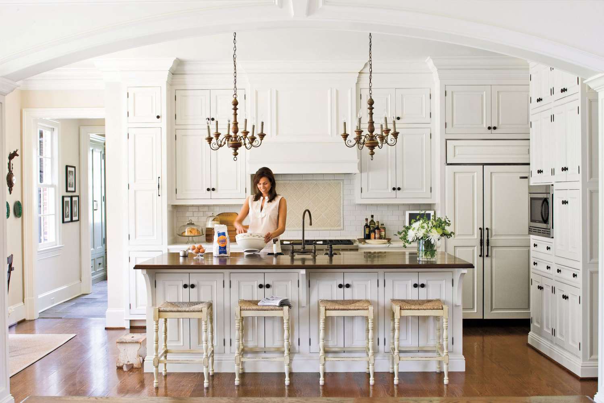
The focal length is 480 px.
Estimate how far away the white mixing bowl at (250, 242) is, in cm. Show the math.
Endpoints: (236, 243), (266, 243)
True size ≈ 25.8 cm
Size in pixels = 266 − 236 = 30 px
Distance = focal length × true size / size in pixels = 480 × 25.8 / 30 = 412.8 cm
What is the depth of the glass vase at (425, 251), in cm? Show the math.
Endpoints: (427, 238), (427, 261)
True size ≈ 18.3 cm
Size in pixels = 261 − 238 = 23 px
Distance = focal length × true size / size in pixels = 480 × 18.3 / 23 = 381.9 cm
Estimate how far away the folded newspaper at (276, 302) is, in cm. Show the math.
Endpoints: (257, 303), (291, 304)
True size ≈ 26.3 cm
Size in pixels = √((291 − 257)² + (304 − 303)²) = 34 px
Distance = focal length × true size / size in pixels = 480 × 26.3 / 34 = 371.3 cm
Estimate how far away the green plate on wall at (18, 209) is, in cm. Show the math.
Endpoints: (17, 200), (17, 218)
True size ≈ 21.5 cm
Size in pixels = 218 − 200 = 18 px
Distance = focal length × true size / size in pixels = 480 × 21.5 / 18 = 573.3 cm
